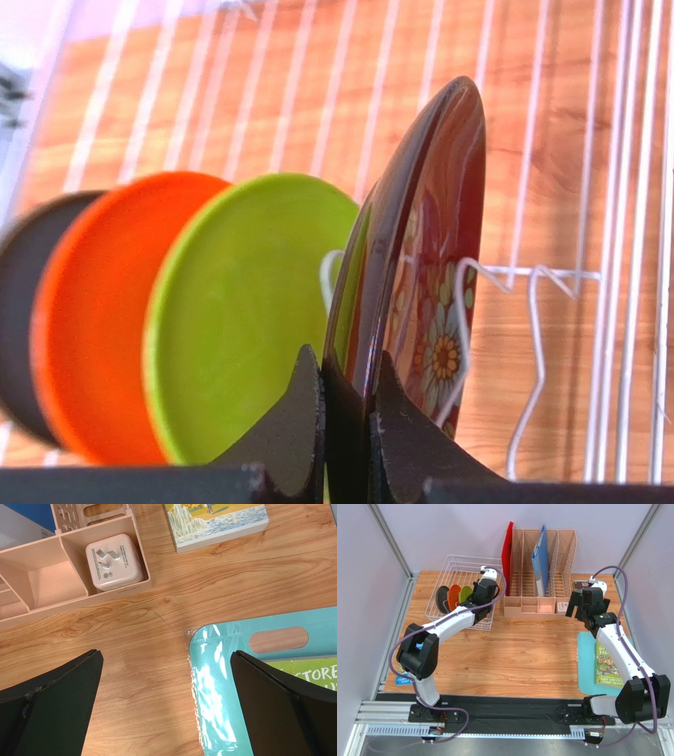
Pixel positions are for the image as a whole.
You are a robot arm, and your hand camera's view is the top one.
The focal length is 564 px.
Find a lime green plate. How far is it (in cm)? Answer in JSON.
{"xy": [244, 316], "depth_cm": 22.5}
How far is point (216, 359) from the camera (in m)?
0.215
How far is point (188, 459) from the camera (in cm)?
20.1
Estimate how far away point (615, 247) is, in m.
0.288
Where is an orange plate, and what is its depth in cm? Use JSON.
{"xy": [95, 316], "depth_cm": 22.0}
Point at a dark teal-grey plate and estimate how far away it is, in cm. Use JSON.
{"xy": [3, 320], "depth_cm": 24.9}
